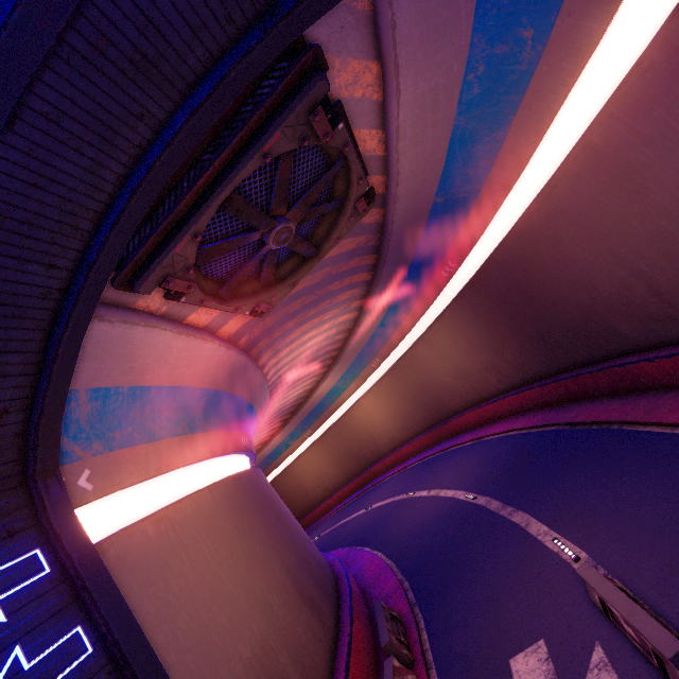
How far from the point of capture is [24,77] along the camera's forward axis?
3.77 metres

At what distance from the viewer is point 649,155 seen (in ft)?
24.9

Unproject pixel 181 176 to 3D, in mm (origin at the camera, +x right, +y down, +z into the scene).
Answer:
(-3047, -3150, 6566)

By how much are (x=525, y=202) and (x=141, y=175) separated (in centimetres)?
1211

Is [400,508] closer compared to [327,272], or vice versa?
[327,272]

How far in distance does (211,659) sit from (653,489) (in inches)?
437

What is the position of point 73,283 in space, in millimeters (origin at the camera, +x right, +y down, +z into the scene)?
(-4575, -959, 5844)

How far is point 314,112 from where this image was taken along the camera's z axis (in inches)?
249

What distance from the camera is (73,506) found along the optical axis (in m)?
6.76

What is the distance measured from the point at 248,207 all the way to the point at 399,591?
1481 centimetres

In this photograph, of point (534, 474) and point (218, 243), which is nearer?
point (218, 243)

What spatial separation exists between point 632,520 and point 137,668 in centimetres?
1079

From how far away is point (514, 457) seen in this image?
1628 centimetres

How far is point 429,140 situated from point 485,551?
1335 centimetres

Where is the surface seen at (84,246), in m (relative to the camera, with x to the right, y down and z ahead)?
(-4.32, -1.57, 5.75)

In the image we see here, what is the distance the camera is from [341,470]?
4100 centimetres

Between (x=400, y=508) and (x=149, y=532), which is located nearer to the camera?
(x=149, y=532)

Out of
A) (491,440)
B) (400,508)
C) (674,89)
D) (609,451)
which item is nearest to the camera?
(674,89)

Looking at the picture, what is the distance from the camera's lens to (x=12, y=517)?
5.60 m

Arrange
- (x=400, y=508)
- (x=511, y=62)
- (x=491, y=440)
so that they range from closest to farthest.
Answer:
(x=511, y=62), (x=491, y=440), (x=400, y=508)

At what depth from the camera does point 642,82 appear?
670 cm

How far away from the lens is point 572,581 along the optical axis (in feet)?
26.6

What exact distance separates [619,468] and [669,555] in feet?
12.2
